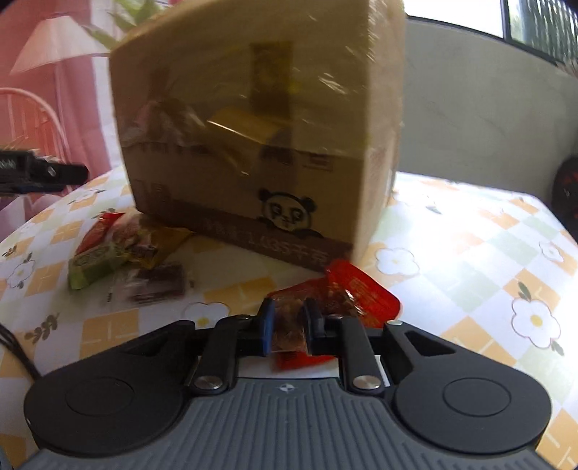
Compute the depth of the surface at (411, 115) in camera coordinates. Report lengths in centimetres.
Roughly 120.4 cm.
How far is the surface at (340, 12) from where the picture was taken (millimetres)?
Roughly 106 mm.
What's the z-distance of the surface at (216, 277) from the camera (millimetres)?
Roughly 219 mm.
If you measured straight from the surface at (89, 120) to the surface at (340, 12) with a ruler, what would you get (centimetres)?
Roughly 64.6 cm.
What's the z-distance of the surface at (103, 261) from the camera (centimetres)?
Roughly 21.7 cm.
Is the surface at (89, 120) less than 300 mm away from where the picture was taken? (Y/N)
N.
